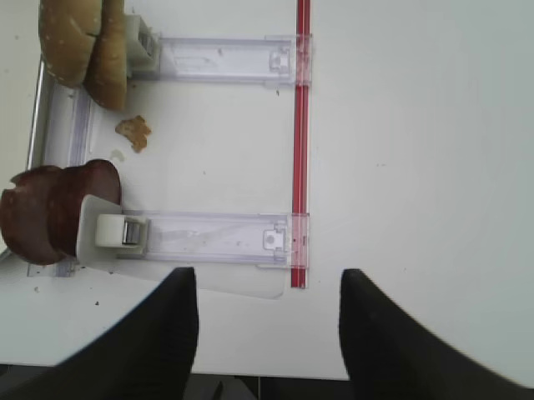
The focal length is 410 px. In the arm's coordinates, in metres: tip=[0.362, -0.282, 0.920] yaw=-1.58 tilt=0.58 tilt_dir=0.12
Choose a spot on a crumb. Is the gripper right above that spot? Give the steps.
Crumb: at (133, 132)
Where the gripper would land: (286, 282)
Offset right in the image ≈ -0.112 m
Offset up in the image ≈ 0.108 m
Image right, in the arm's axes = (cos(yaw), sin(yaw)) = (cos(-1.58), sin(-1.58)) = (-0.009, -1.000)
Image up, in the arm's axes = (-sin(yaw), cos(yaw)) = (1.000, -0.009)
Move = offset right × image right + offset up × image up = -0.112 × (-0.009, -1.000) + 0.108 × (1.000, -0.009) = (0.109, 0.111) m
Goal = tip + move = (0.362, -0.282) + (0.109, 0.111) = (0.471, -0.171) m
Distance to move = √(0.109² + 0.111²) = 0.156 m
Lined up (within 0.02 m)? 0.156 ≥ 0.02, so no
